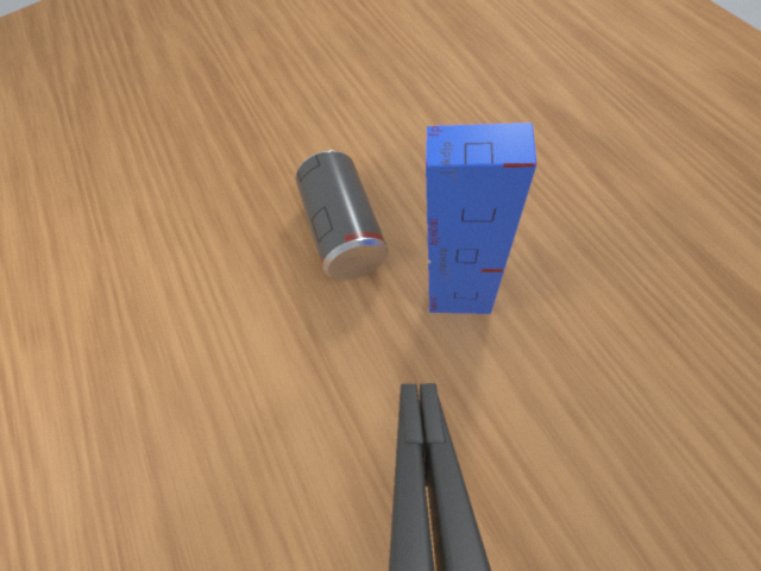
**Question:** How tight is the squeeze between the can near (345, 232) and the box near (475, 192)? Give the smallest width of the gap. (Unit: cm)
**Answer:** 4.6cm

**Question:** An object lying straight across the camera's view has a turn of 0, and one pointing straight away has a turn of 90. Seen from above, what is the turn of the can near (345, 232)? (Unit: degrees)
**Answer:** 72°

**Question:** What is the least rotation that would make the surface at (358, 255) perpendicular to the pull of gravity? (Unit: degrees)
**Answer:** 90°

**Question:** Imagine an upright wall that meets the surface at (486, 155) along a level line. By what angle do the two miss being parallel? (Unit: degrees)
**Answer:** 90°

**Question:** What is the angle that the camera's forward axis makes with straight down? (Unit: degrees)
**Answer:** 27°

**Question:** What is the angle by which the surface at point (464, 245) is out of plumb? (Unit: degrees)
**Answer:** 0°

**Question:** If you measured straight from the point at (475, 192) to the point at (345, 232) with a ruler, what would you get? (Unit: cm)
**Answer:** 16.9cm

